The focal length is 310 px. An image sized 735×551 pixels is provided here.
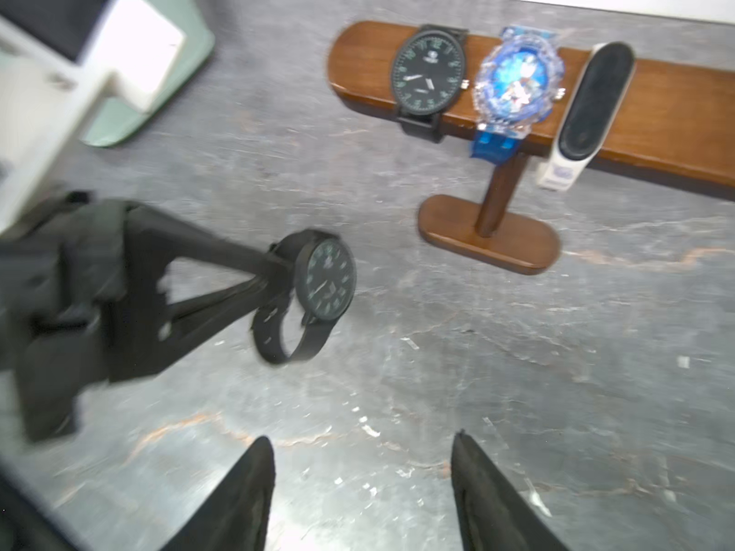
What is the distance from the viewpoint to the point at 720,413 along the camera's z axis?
0.223 metres

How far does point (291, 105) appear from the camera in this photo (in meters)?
0.401

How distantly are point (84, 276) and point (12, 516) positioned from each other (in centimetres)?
32.5

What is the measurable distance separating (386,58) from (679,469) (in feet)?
1.045

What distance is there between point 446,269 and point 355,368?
0.119m

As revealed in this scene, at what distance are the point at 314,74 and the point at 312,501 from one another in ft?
1.492

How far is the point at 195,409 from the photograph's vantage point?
272 millimetres

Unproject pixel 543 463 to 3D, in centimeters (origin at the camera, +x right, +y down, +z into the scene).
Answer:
(12.7, 12.7, 22.5)

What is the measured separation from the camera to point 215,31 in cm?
48.8

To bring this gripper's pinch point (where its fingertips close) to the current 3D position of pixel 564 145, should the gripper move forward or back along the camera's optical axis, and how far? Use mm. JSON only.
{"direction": "forward", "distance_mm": 50}

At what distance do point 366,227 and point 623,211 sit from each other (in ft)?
0.787

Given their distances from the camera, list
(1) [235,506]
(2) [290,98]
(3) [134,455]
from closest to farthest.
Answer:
(1) [235,506] < (3) [134,455] < (2) [290,98]

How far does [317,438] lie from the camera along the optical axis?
251 mm

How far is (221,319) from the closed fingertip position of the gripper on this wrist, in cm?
10.0

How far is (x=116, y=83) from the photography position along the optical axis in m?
0.107

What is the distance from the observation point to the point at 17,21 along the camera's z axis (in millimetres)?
89

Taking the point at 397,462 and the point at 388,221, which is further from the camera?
the point at 388,221

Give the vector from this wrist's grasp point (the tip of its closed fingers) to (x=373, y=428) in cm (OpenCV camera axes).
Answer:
(0.5, 6.5, 15.3)

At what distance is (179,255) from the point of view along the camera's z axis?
130 mm

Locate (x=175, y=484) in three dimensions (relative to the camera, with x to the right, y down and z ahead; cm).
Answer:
(-15.8, 16.1, 25.2)

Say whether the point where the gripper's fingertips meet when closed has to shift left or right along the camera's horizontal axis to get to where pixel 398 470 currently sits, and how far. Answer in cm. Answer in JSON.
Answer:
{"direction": "right", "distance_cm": 2.4}

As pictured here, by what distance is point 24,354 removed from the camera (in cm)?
8.8

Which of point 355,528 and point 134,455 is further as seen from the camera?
point 134,455

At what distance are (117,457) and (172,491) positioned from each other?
0.204 ft

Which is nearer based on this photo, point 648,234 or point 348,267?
point 348,267

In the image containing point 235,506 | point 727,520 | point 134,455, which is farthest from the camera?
point 134,455

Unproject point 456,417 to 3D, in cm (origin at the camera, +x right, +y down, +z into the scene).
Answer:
(7.0, 10.4, 24.4)
